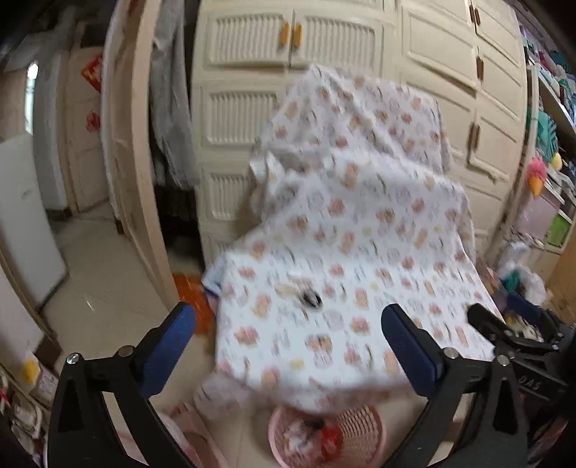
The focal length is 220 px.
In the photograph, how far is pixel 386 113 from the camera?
460 millimetres

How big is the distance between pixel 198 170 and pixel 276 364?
1.743 feet

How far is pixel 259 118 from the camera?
53.7 centimetres

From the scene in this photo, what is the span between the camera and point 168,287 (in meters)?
0.58

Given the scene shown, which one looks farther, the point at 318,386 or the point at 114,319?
the point at 114,319

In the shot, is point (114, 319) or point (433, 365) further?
point (114, 319)

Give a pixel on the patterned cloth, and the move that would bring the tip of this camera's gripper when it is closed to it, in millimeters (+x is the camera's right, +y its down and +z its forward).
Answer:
(360, 252), offset (146, -11, 292)

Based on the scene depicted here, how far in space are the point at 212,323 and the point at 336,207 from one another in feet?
1.97

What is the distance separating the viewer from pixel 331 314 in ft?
1.07

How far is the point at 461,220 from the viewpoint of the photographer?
389 mm

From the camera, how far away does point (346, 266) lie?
424 mm

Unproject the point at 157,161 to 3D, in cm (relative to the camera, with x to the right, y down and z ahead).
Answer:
(-40.3, -24.4, 57.2)

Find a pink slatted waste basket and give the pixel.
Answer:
(360,428)

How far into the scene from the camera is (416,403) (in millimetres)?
489

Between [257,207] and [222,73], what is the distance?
0.40m

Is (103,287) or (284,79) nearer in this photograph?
(284,79)

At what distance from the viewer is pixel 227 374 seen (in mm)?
229

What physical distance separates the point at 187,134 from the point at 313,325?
21.57 inches

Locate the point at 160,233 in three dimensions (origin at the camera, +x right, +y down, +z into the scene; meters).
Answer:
(-0.321, -0.018, 0.496)
